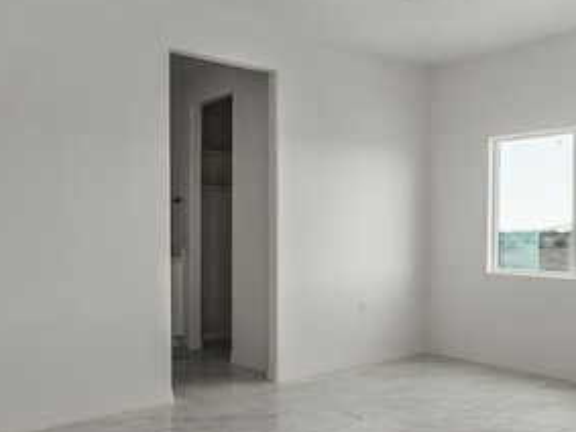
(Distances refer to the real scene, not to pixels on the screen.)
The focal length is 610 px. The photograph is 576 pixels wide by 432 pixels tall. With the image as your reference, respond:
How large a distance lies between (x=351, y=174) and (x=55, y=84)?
8.31ft

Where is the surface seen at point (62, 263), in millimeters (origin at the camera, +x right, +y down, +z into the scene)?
(-1363, 293, 3801)

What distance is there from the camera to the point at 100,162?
396cm

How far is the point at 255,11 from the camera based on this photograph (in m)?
4.51

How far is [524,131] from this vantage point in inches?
203

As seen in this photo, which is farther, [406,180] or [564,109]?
[406,180]

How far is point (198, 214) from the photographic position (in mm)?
6221

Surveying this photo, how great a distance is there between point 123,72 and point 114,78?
0.07 metres

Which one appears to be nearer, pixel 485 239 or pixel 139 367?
pixel 139 367

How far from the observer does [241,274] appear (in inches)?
215

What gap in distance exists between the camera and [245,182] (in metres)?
5.40

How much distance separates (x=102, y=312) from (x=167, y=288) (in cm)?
47

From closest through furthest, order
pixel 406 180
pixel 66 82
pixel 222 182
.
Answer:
pixel 66 82
pixel 406 180
pixel 222 182

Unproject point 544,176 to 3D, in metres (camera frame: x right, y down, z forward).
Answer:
(2.21, -0.34, 5.17)

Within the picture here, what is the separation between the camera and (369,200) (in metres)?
5.47

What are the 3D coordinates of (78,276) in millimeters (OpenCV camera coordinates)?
(-1286, 374, 3860)

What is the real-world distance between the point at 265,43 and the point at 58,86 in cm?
163

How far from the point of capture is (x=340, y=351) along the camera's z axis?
5.24m

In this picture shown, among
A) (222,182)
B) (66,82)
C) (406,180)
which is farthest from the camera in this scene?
(222,182)

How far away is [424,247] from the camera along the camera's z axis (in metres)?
5.92

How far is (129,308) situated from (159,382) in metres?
0.56

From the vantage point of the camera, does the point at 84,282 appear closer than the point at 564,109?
Yes

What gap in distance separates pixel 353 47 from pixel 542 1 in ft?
5.47
